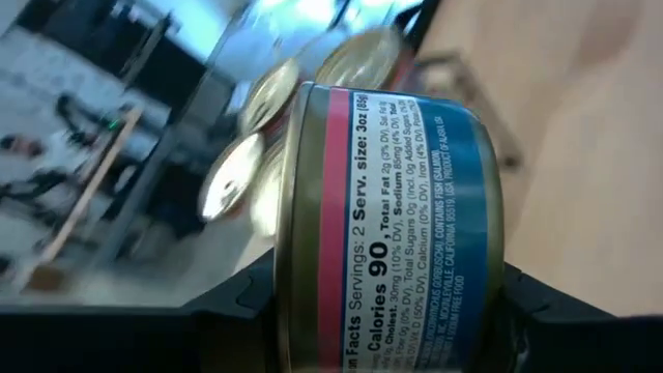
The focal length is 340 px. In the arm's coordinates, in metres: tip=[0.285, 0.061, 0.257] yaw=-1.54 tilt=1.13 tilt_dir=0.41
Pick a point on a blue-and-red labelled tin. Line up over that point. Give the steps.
Blue-and-red labelled tin: at (388, 228)
Going straight down, the gripper lands at: (547, 365)
Error right in the picture ≈ 0.025 m (measured parallel to the ground, though from here the point appears left of the landing spot)
Error up in the picture ≈ -0.017 m (measured parallel to the ground, though from here the point appears above the landing spot)
Picture right, in the arm's axes = (cos(yaw), sin(yaw)) = (cos(-1.54), sin(-1.54)) = (0.031, -1.000)
Picture up, in the arm's axes = (-sin(yaw), cos(yaw)) = (1.000, 0.031)
Move = error right * picture right + error up * picture up = 0.025 * (0.031, -1.000) + (-0.017) * (1.000, 0.031) = (-0.016, -0.026) m
Goal = tip + move = (0.285, 0.061) + (-0.016, -0.026) = (0.269, 0.035) m
Distance to move = sqrt((-0.016)^2 + (-0.026)^2) = 0.031 m
Already lined up (within 0.02 m)? 0.031 >= 0.02, so no
